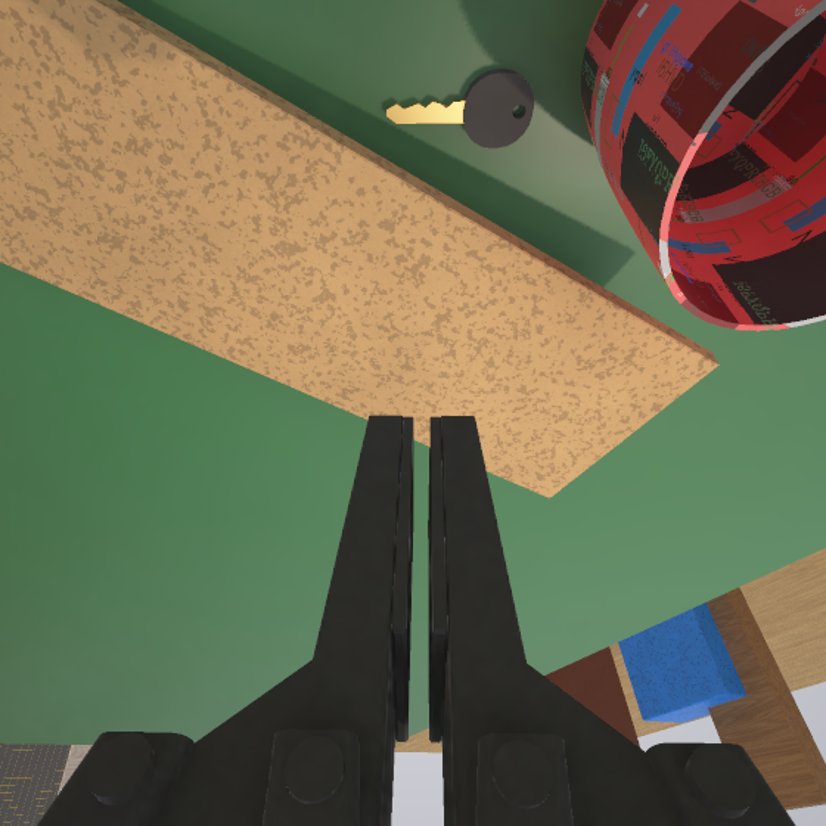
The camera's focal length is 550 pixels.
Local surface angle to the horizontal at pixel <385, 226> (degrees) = 10
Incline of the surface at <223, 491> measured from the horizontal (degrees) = 0
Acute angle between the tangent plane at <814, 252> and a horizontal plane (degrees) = 89
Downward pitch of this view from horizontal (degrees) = 41
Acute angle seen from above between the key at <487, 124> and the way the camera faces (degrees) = 76
